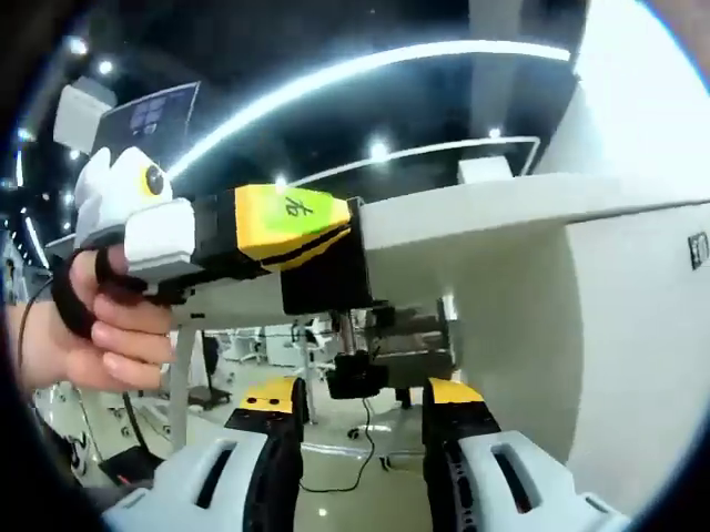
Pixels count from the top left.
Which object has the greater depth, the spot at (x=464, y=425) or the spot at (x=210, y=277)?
the spot at (x=210, y=277)
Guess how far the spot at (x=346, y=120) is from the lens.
248.6 centimetres
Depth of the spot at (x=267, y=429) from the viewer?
6.0 centimetres
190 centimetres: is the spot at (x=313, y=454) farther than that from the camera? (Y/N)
N
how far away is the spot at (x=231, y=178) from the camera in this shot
313.5 centimetres
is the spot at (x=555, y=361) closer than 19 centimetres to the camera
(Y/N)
Y
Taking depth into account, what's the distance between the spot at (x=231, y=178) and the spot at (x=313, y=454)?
379.3 centimetres
